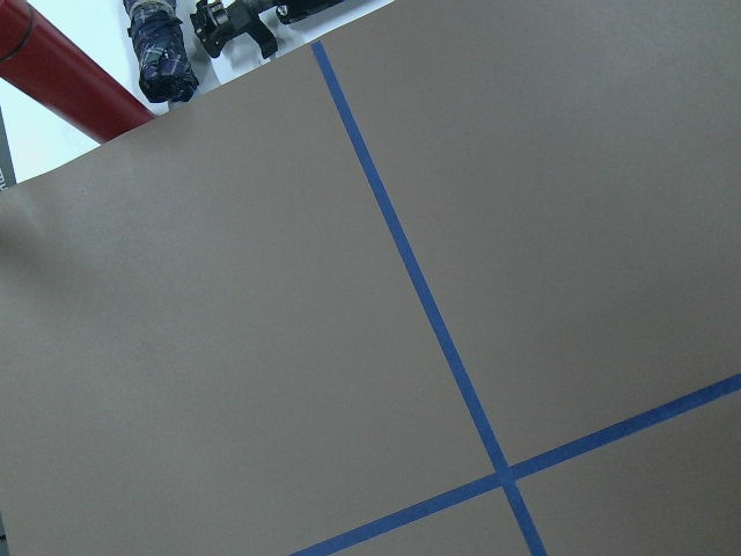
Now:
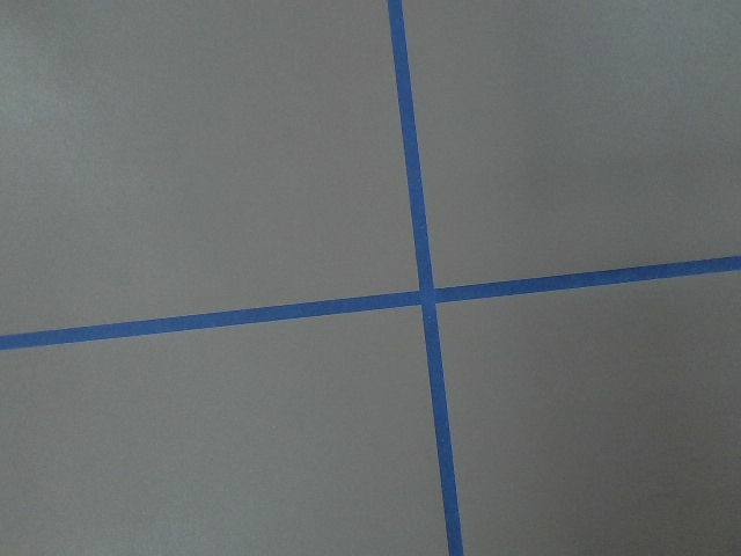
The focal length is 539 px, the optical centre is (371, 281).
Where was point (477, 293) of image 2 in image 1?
[551, 460]
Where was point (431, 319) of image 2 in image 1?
[515, 497]
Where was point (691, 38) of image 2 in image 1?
[663, 170]
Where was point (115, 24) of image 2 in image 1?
[179, 315]
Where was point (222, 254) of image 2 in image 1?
[310, 486]
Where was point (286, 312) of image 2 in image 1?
[380, 526]
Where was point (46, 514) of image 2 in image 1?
out of view
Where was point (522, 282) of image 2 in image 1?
[590, 437]
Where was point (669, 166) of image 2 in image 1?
[689, 287]
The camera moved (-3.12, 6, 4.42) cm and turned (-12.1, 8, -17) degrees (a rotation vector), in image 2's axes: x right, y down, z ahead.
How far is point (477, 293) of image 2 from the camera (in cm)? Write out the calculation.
Same point in image 1: (551, 460)
Lens distortion: small
Without the rotation = (551, 460) rotated by (12.1, -8, 17) degrees = (426, 368)
Shift in y = 368 - 293 = 75 px
Pixels from centre = 368 - 281 = 87 px
Depth = (focal length * move down - pixels from centre * move ahead) / shift = (539 * 6 - 87 * 4.42) / 75 = (3234 - 384.54) / 75 = 2849.46 / 75 = 38.0 cm
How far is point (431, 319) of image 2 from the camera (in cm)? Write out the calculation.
Same point in image 1: (515, 497)
Lens distortion: small
Without the rotation = (515, 497) rotated by (12.1, -8, 17) degrees = (384, 391)
Shift in y = 391 - 319 = 72 px
Pixels from centre = 391 - 281 = 110 px
Depth = (focal length * move down - pixels from centre * move ahead) / shift = (539 * 6 - 110 * 4.42) / 72 = (3234 - 486.2) / 72 = 2747.8 / 72 = 38.2 cm
